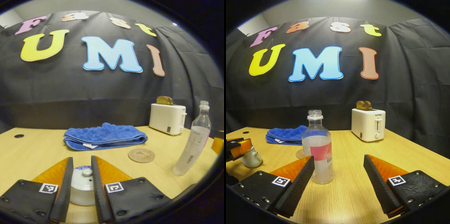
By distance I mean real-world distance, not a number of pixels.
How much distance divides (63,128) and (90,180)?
495 millimetres

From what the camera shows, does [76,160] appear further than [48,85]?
No

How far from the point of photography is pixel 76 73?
1.604 feet

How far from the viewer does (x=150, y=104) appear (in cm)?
65.8

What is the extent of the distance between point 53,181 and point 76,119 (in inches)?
19.22

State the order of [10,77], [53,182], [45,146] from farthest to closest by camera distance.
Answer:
1. [10,77]
2. [45,146]
3. [53,182]

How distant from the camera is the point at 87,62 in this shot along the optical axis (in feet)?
1.65

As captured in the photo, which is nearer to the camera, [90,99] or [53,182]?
[53,182]

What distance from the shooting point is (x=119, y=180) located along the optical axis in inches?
2.87

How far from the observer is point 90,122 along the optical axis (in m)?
0.55

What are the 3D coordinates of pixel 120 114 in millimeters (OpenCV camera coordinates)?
(52, 20, 599)

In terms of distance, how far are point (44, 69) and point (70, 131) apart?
1.405 feet

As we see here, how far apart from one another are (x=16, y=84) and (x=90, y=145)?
1.893ft

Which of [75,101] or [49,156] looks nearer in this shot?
[49,156]

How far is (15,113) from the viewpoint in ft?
1.28

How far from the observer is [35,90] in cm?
42.1

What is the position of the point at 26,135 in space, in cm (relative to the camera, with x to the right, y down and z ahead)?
(-42.4, 14.1, 35.8)

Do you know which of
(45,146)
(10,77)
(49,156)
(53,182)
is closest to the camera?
(53,182)

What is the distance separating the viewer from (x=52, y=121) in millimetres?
483

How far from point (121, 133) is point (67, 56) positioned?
554mm

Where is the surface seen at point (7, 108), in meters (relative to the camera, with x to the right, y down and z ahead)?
(-0.627, -0.030, 0.361)

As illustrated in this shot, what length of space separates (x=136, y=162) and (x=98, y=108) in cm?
38.1

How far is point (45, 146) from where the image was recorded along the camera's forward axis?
294mm
